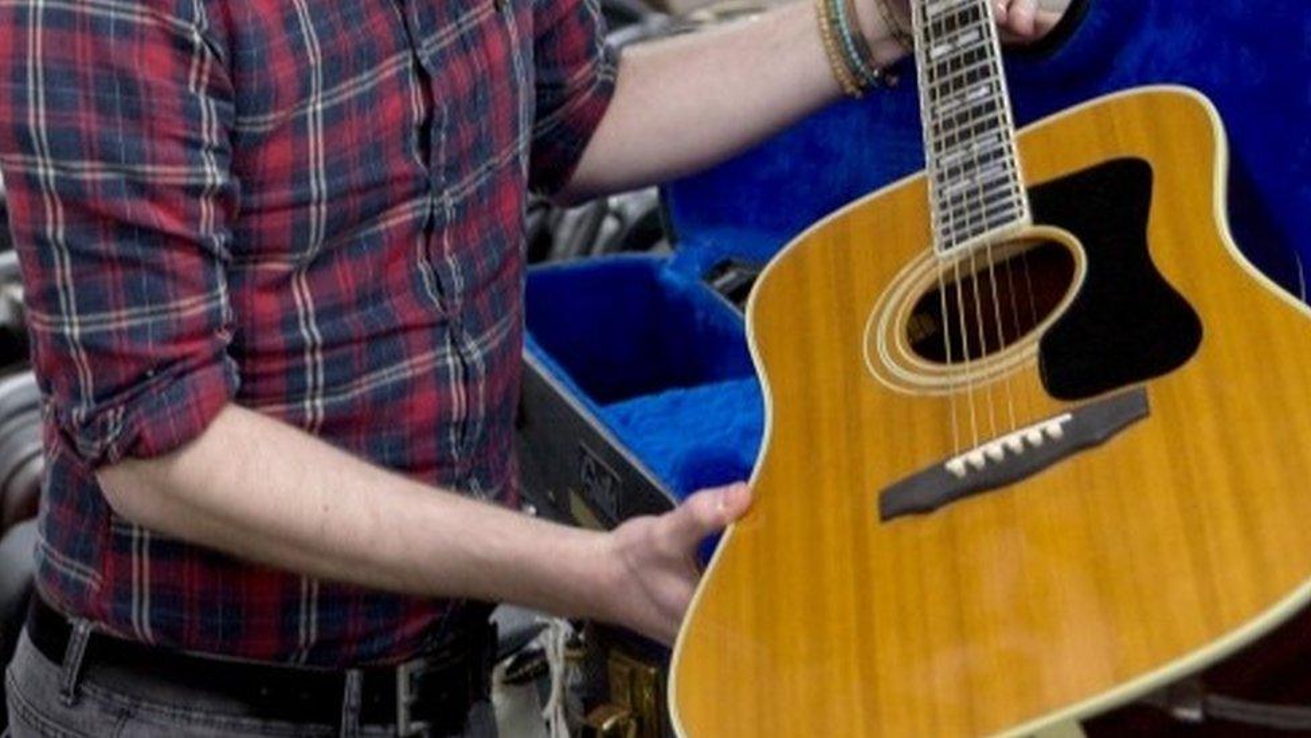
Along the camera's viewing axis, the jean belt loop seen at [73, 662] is 196 centimeters out.
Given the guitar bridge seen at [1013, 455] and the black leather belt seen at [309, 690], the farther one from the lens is the black leather belt.
